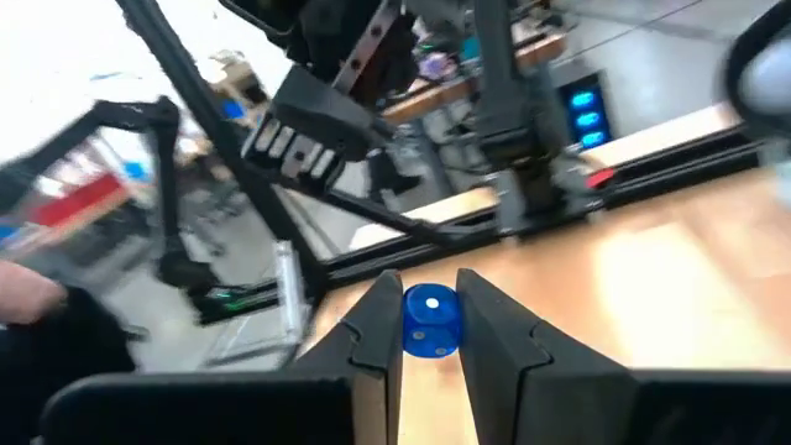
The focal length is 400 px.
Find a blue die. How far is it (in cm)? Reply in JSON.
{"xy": [430, 324], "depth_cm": 9.0}
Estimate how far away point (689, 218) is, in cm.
41.6
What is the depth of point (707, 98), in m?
1.998
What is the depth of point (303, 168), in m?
0.241
